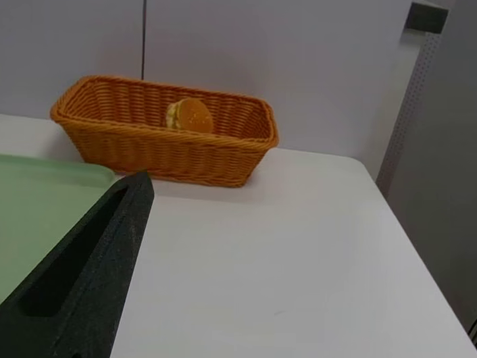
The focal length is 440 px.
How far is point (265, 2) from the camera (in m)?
0.661
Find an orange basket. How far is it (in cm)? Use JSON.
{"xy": [110, 110], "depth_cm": 69.1}
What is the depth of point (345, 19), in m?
0.687
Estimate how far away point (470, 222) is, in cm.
100.1
